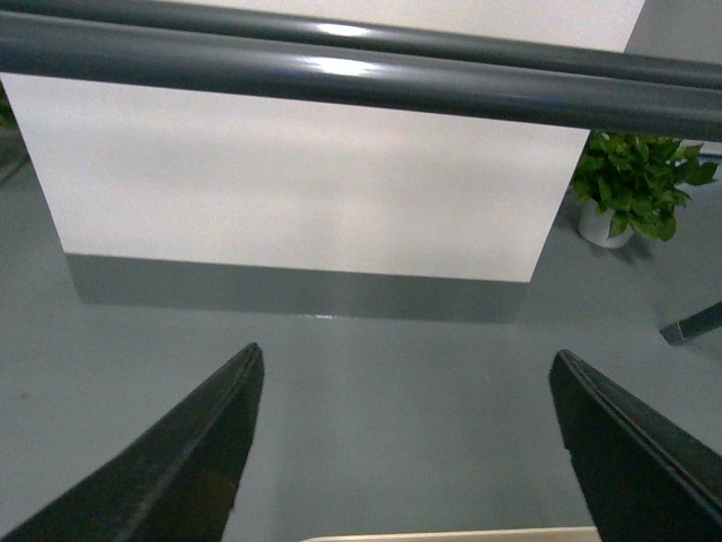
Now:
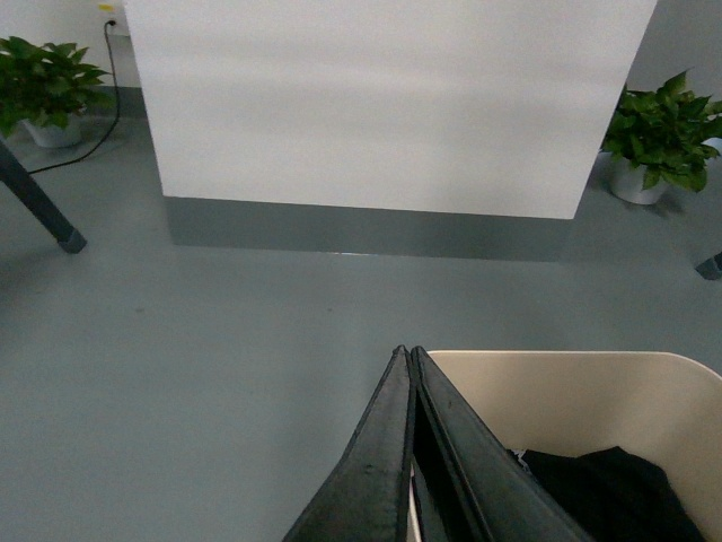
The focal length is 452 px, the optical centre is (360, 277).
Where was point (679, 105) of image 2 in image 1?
[649, 147]
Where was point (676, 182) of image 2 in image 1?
[643, 231]
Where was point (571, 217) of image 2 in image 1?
[528, 280]
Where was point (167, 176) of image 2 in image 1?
[65, 233]
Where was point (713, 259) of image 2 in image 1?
[678, 324]
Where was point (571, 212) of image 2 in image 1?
[528, 275]
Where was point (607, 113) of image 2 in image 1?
[567, 177]
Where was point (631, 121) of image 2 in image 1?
[599, 163]
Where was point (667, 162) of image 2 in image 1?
[635, 209]
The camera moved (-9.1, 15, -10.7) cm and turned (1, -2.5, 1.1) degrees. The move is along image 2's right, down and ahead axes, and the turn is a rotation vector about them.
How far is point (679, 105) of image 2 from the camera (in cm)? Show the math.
In image 1: (649, 147)
Lens distortion: small
Corrected for the turn = (649, 147) rotated by (-1, 2.5, -1.1) degrees = (673, 146)
Parallax in y = 146 − 105 = 41 px
Pixels from centre = 146 − 277 = -131 px
Depth = (focal length × move down − pixels from centre × move ahead) ÷ parallax = (452 × 15 − (-131) × (-10.7)) ÷ 41 = (6780 − 1401.7) ÷ 41 = 5378.3 ÷ 41 = 131.2 cm
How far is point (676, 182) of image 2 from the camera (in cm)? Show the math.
In image 1: (643, 231)
Lens distortion: small
Corrected for the turn = (643, 231) rotated by (-1, 2.5, -1.1) degrees = (670, 232)
Parallax in y = 232 − 182 = 50 px
Pixels from centre = 232 − 277 = -45 px
Depth = (focal length × move down − pixels from centre × move ahead) ÷ parallax = (452 × 15 − (-45) × (-10.7)) ÷ 50 = (6780 − 481.5) ÷ 50 = 6298.5 ÷ 50 = 126.0 cm
